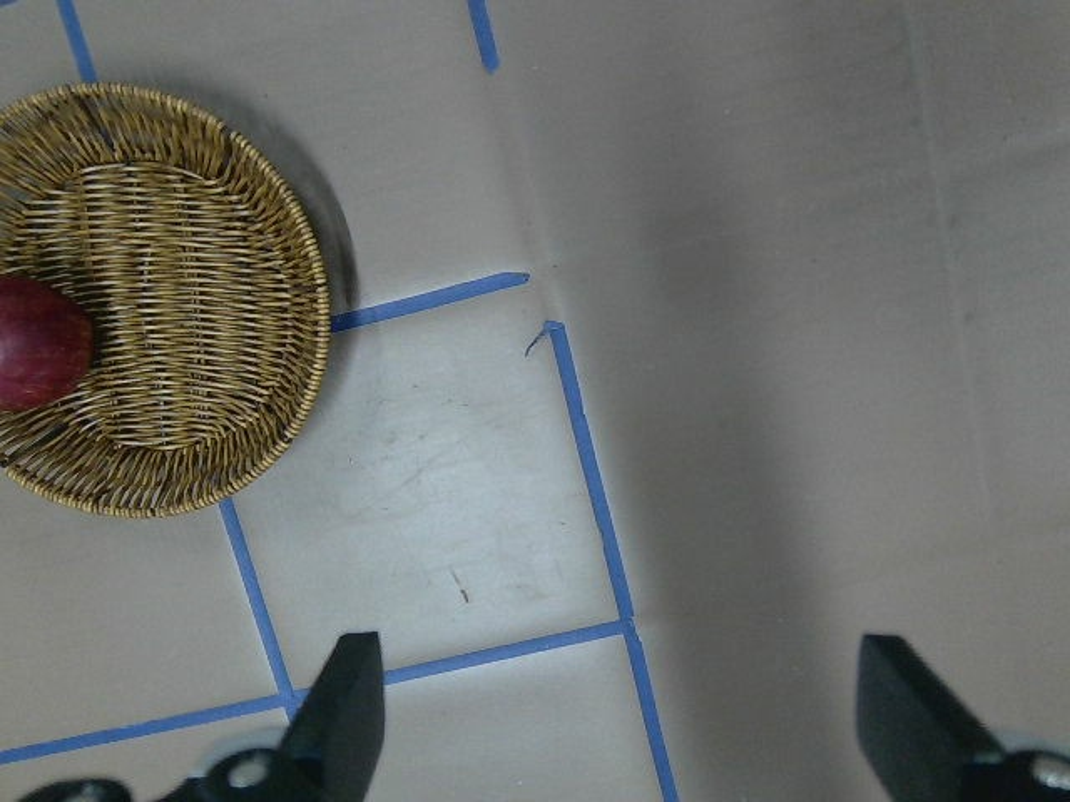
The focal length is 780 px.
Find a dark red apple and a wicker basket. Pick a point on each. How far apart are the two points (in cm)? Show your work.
Dark red apple: at (32, 343), depth ≈ 43.1 cm
Wicker basket: at (184, 251), depth ≈ 47.5 cm
Difference in the image plane ≈ 8.8 cm
Depth difference = 47.5 - 43.1 = 4.4 cm
Distance = sqrt(difference in the image plane^2 + depth difference^2) = sqrt(8.8^2 + 4.4^2) = 9.8 cm
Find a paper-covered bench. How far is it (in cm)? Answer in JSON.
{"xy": [803, 251], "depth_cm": 46.5}
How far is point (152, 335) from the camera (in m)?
0.484
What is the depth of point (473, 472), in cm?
49.7
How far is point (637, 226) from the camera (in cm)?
46.6
